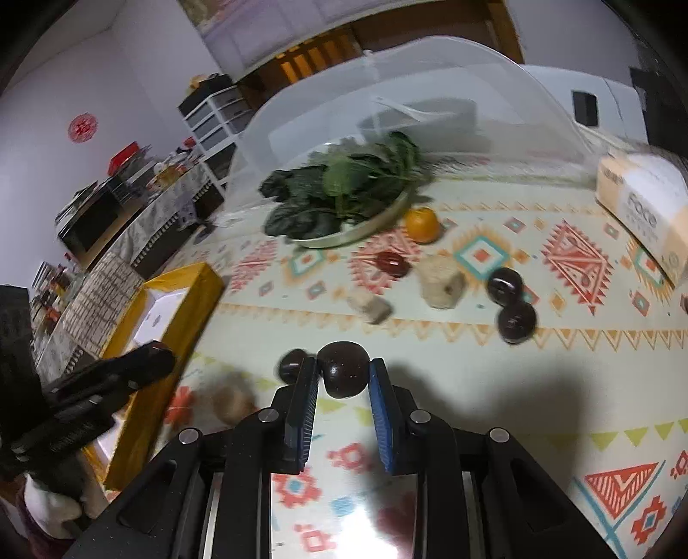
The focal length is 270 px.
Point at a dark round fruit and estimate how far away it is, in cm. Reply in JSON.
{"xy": [342, 361], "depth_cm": 11.7}
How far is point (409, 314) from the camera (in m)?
0.195
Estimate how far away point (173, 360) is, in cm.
15.6
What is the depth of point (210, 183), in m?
1.454
